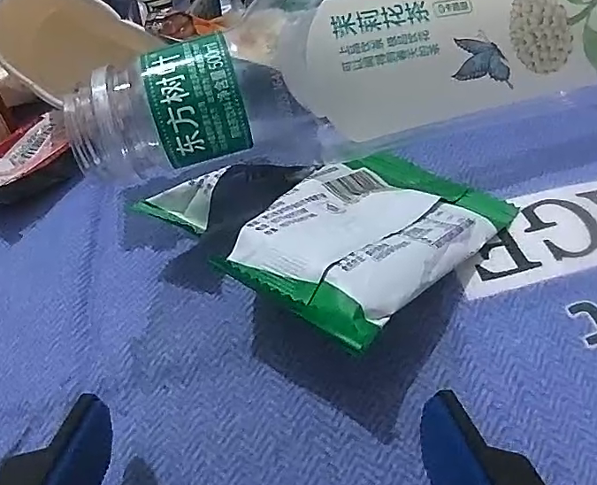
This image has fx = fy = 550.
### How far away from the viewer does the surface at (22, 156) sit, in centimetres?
approx. 22.9 cm

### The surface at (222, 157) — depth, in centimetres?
approx. 16.7 cm

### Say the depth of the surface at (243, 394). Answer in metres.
approx. 0.137 m

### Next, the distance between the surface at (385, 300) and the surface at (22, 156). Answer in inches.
approx. 7.5 in

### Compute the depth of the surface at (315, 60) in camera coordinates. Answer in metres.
approx. 0.149 m

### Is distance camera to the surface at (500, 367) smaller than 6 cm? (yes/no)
no

